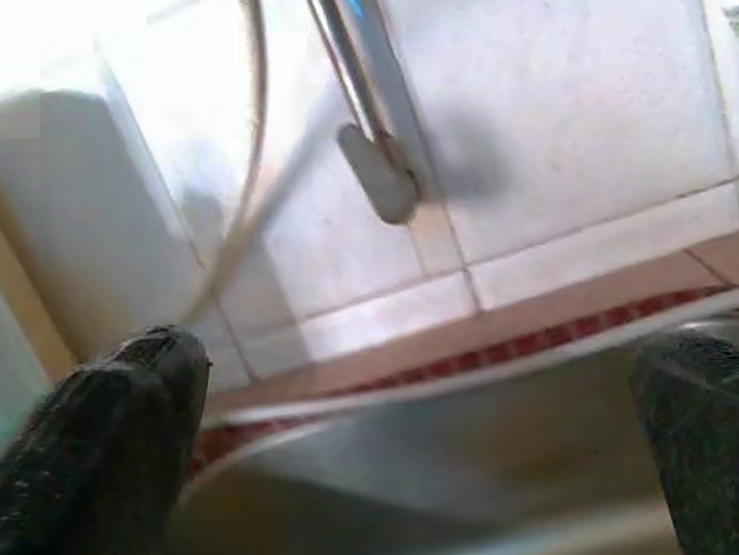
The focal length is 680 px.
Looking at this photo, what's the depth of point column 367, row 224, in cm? Its depth is about 49.3 centimeters.
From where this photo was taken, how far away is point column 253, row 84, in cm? Estimated at 46.6 centimeters.
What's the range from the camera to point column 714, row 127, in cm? That's 44.9 centimeters.
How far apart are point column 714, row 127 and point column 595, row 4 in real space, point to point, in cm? That's roughly 11.4 centimeters.
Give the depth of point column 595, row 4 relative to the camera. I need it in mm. Roughly 433 millimeters.
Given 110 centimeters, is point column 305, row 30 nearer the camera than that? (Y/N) Y
